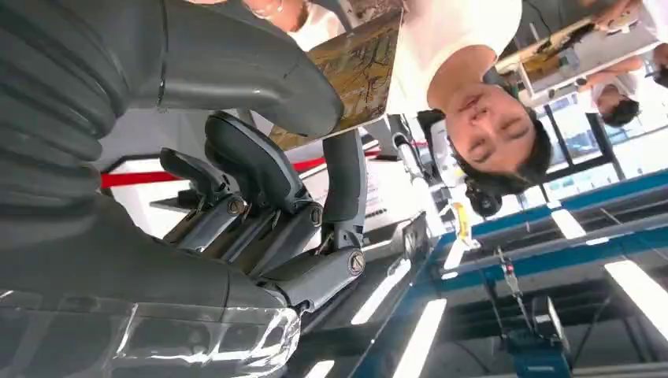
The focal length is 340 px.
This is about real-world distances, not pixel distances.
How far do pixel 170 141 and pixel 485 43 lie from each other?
127.5 cm

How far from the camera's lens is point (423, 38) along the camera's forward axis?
73.4 cm

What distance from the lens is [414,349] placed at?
278.9cm

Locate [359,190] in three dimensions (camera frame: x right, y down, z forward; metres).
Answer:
(0.010, -0.001, 0.138)

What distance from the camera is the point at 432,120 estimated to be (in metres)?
2.04

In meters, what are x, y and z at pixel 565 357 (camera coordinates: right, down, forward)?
(1.110, 0.802, 1.624)

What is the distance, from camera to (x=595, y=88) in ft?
8.00

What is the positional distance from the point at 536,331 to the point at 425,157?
1.12 m

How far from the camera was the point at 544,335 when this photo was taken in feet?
5.63

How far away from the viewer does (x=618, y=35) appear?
218.3cm

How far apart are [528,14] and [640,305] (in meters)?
2.00

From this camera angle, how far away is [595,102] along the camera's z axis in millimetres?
2441

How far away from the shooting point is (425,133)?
2061mm

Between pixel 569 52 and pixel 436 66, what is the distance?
232.4cm

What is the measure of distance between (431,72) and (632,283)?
8.631ft

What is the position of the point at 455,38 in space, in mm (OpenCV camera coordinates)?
(255, -322, 713)

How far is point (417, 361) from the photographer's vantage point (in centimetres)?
264.8

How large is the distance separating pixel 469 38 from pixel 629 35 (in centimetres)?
223.8
